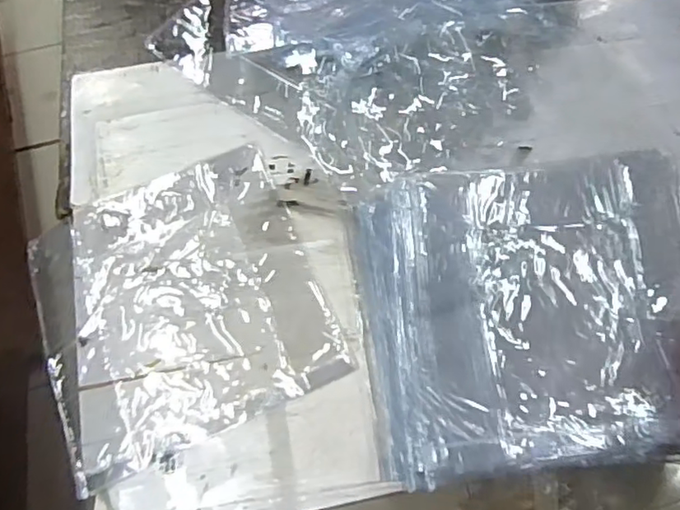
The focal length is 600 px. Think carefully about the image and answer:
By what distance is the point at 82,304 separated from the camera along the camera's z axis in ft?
1.854

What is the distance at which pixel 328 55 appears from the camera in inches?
22.39

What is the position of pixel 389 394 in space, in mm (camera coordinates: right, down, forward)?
(44, 117, 511)

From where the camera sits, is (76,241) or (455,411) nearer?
(455,411)

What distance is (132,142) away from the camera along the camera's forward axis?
0.610 meters

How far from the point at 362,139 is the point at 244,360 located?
0.765ft

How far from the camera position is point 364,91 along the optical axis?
56.4 cm

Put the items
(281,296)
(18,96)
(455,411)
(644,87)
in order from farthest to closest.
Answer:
(18,96)
(644,87)
(281,296)
(455,411)

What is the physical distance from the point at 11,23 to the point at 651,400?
1894 millimetres

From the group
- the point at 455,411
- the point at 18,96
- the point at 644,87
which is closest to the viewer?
the point at 455,411

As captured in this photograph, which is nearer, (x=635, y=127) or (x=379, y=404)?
(x=379, y=404)

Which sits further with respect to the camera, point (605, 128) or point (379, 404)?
point (605, 128)

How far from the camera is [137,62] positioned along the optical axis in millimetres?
654

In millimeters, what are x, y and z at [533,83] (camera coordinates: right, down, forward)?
(203, -179, 602)

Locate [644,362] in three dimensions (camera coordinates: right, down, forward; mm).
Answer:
(257, 90, 493)

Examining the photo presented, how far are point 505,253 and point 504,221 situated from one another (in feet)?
0.095

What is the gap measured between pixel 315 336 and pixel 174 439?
0.147 metres

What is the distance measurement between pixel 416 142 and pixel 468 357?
0.684 feet

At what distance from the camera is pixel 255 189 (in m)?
0.586

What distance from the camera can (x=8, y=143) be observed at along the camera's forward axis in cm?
159.9

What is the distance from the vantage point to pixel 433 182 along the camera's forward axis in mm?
520

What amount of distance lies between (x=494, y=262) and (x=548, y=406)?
0.417 ft

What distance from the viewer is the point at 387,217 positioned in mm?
537
